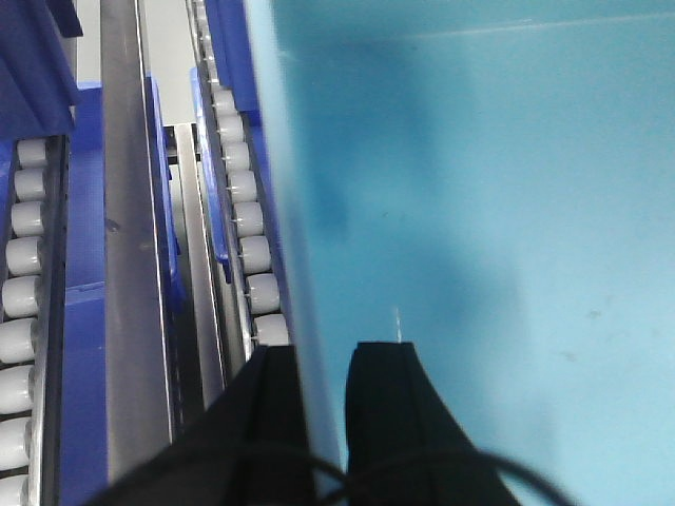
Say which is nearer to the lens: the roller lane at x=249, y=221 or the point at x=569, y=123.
the point at x=569, y=123
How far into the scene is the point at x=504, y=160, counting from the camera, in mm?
About 196 millimetres from the camera.
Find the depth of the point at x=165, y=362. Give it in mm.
334 millimetres, roughly.
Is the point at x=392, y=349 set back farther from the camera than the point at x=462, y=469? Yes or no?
yes
